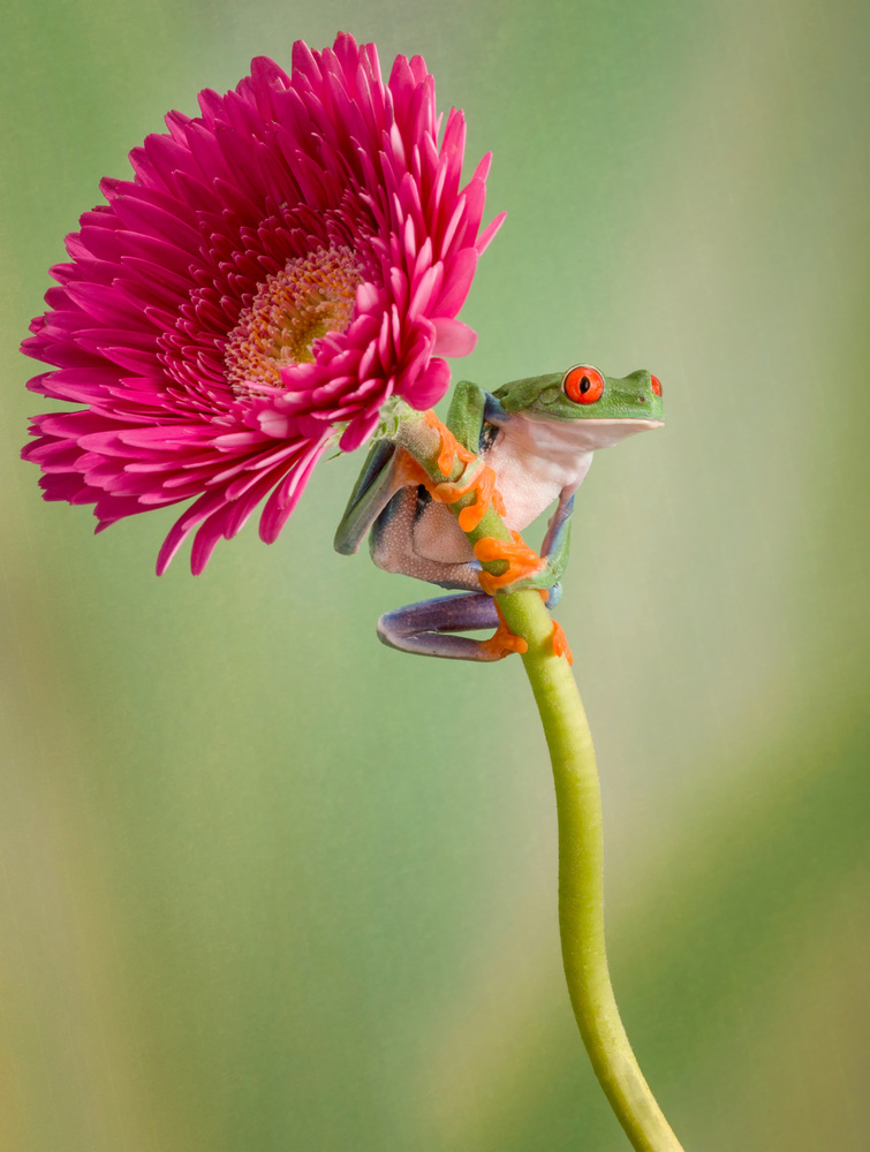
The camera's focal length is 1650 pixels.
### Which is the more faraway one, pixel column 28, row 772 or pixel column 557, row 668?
Pixel column 28, row 772.

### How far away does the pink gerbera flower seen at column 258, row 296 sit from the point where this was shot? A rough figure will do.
0.23 metres.

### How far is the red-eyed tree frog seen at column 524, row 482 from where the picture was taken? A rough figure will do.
0.24 metres.

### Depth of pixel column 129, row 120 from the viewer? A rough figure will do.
0.33 metres.

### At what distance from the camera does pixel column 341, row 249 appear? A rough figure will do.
0.23 metres.

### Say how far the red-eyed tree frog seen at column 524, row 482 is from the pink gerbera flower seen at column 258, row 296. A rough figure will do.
0.05 metres.

